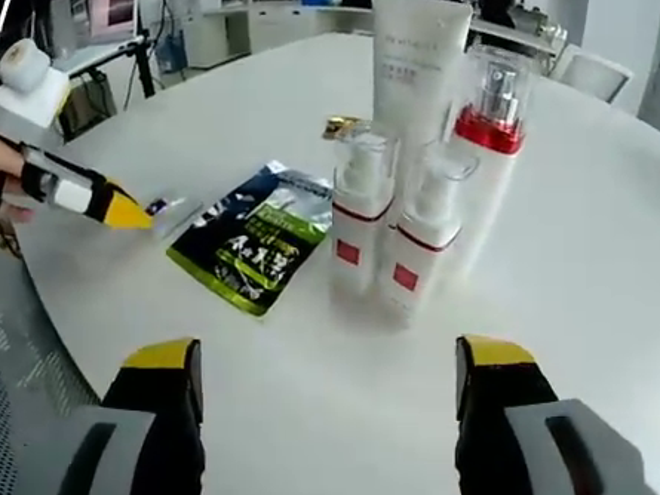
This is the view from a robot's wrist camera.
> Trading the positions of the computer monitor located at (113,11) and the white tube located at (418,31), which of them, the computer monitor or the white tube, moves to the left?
the white tube
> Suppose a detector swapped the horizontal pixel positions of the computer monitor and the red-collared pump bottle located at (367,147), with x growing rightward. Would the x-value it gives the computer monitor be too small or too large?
too large
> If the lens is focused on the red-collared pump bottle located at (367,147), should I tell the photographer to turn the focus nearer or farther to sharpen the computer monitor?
farther
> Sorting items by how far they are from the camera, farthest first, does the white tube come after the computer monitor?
yes
